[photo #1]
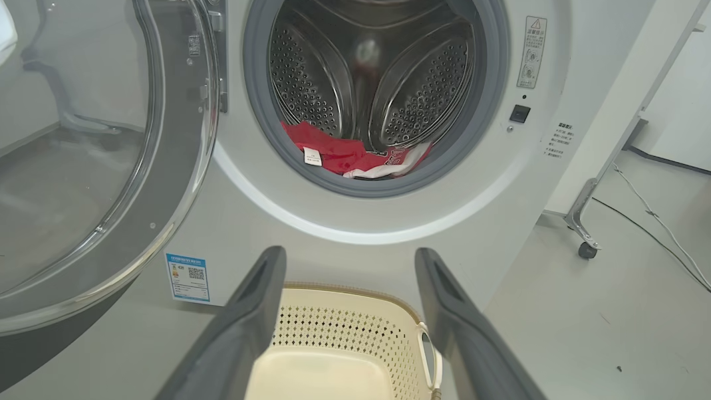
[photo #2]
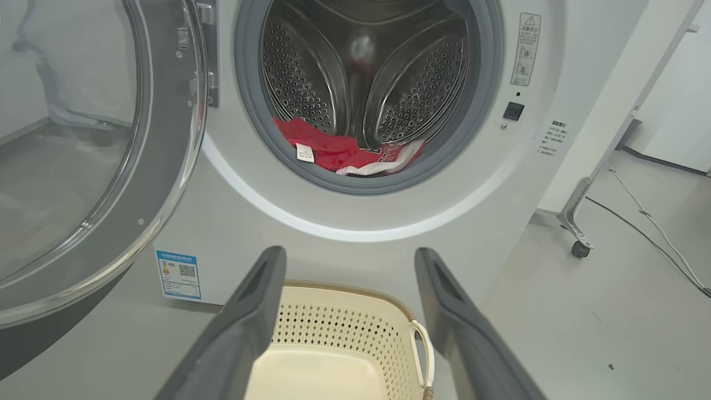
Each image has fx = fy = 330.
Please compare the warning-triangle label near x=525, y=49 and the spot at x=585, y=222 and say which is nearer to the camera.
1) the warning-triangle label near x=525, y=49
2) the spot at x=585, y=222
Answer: 1)
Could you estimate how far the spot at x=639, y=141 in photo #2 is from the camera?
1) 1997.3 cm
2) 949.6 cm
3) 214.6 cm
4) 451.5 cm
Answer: 3)
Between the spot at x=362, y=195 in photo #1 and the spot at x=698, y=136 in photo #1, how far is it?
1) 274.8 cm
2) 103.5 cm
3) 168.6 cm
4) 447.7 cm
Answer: 1)
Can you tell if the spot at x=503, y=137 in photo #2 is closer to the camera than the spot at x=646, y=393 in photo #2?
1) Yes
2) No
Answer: 1)
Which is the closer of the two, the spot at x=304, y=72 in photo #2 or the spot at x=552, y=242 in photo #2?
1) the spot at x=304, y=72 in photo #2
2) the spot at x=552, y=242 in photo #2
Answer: 1)
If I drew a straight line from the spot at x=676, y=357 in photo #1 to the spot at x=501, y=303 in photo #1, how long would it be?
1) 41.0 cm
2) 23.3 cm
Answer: 1)
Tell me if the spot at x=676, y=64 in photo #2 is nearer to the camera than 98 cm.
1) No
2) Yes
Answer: 1)
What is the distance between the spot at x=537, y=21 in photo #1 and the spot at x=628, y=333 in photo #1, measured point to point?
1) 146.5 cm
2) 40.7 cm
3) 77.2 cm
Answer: 3)
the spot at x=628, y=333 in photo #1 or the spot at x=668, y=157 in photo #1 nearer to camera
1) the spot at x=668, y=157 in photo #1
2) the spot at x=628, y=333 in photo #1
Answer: 2)
